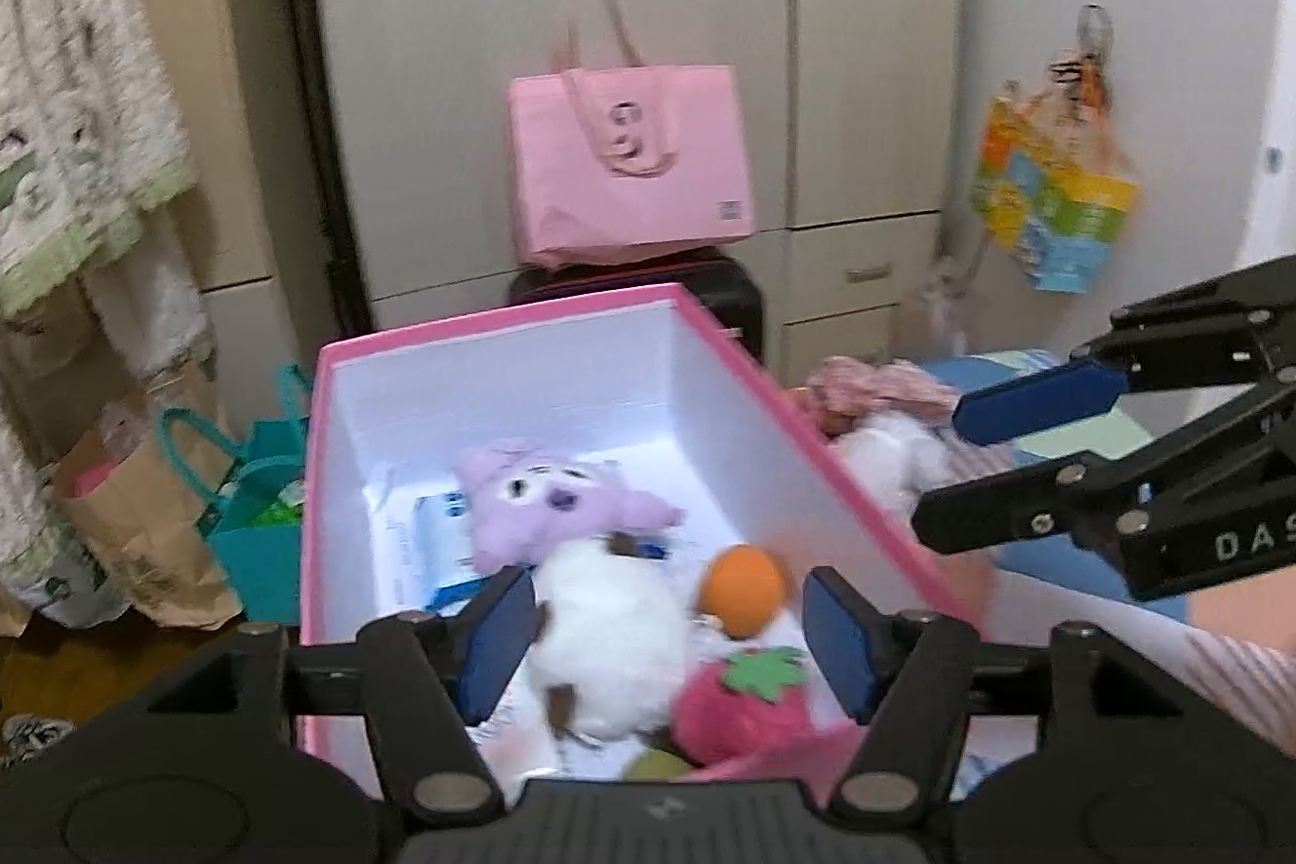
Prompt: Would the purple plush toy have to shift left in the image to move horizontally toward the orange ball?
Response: no

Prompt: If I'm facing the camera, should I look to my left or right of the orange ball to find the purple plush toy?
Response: right

